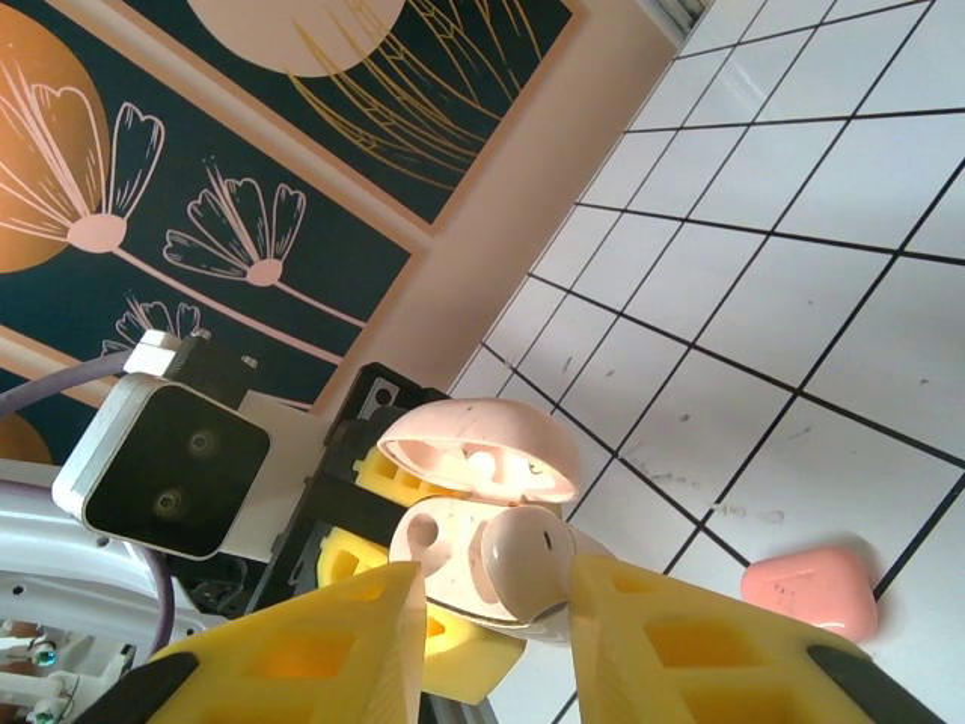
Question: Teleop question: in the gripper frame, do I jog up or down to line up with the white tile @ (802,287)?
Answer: down

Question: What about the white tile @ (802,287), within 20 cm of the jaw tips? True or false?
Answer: false

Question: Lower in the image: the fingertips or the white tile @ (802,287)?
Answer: the fingertips

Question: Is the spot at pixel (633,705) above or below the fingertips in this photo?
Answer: below

